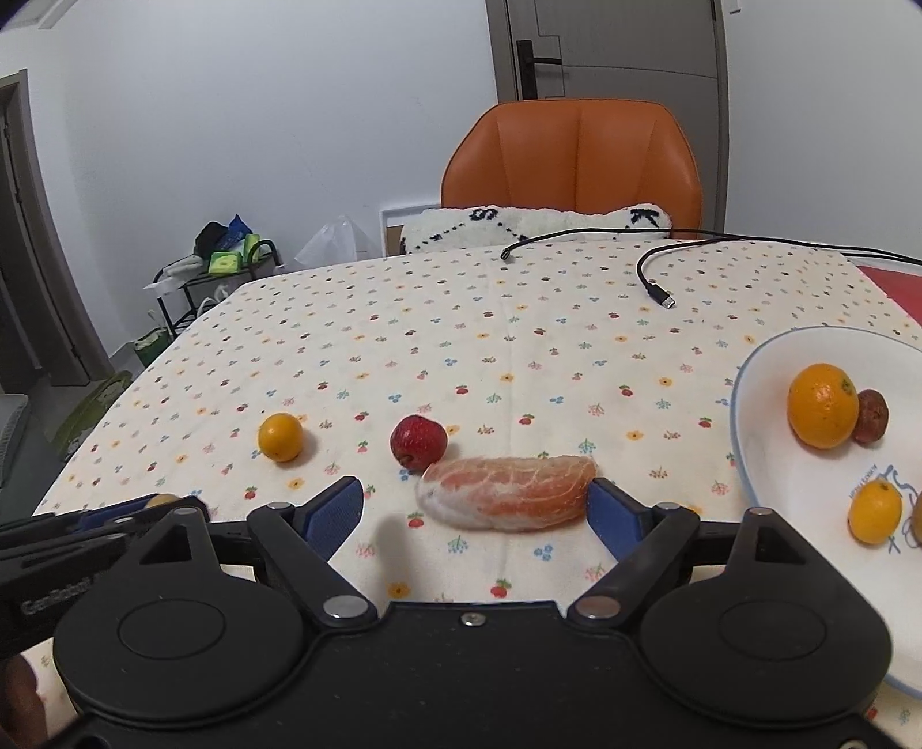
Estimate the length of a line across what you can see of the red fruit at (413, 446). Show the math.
Physical size: about 2.5 cm
Endpoints: (398, 462), (437, 423)
Size in the image = sqrt((437 - 398)^2 + (462 - 423)^2) = 55 px
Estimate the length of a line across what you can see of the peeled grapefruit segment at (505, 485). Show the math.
Physical size: about 2.9 cm
Endpoints: (505, 457), (506, 532)
Size in the image = sqrt((506 - 505)^2 + (532 - 457)^2) = 75 px
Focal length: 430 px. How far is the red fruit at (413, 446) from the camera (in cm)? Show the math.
Depth = focal length * physical size / size in the image = 430 * 2.5 / 55 = 19.5 cm
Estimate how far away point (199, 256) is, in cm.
155.2
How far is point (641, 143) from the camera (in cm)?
63.1
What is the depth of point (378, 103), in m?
1.333
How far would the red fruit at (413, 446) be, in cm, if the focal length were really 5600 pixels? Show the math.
Depth = focal length * physical size / size in the image = 5600 * 2.5 / 55 = 254.5 cm
